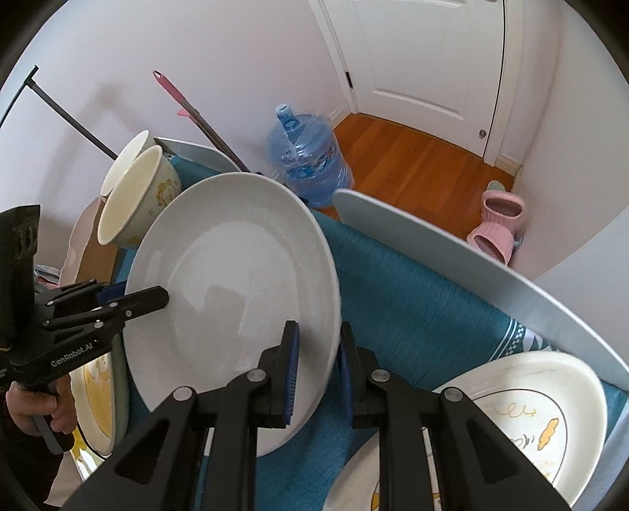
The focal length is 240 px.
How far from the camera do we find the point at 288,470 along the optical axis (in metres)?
0.117

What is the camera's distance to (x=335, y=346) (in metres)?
0.103

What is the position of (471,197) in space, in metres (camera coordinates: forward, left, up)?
(0.879, -0.701, 0.307)

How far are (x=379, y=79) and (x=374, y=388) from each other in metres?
1.273

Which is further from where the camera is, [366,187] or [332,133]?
[366,187]

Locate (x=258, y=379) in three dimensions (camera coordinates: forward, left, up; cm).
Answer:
(7.4, 1.9, -3.8)

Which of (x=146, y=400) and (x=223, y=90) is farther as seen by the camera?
(x=223, y=90)

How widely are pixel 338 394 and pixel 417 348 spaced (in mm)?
53

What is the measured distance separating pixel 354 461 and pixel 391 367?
0.063 metres

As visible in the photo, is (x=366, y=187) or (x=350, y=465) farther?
(x=366, y=187)

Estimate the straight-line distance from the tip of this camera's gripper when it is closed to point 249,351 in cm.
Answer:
4.7

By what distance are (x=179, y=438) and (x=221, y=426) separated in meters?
0.013

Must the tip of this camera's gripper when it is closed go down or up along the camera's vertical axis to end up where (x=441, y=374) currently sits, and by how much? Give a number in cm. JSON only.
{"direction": "down", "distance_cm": 2.4}

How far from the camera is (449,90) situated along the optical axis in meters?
0.687

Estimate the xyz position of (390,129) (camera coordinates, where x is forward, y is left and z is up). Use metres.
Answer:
(1.133, -0.424, 0.760)

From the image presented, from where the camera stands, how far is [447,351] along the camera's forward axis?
116 millimetres

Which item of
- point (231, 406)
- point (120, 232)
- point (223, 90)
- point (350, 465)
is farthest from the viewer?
point (223, 90)

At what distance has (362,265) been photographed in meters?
0.144

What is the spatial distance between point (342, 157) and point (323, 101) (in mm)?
459

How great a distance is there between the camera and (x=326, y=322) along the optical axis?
0.116 m

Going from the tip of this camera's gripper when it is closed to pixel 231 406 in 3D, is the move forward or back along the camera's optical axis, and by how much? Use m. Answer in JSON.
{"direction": "back", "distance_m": 0.069}

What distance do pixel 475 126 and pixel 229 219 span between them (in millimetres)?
1139

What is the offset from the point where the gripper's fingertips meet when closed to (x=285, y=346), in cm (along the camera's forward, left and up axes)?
(-3.2, 1.3, 0.3)

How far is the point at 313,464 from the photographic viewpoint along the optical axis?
11.6cm

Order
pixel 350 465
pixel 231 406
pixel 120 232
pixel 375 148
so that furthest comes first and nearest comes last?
pixel 375 148, pixel 120 232, pixel 350 465, pixel 231 406

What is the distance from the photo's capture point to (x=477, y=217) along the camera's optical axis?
845 mm

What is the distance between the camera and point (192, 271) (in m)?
0.171
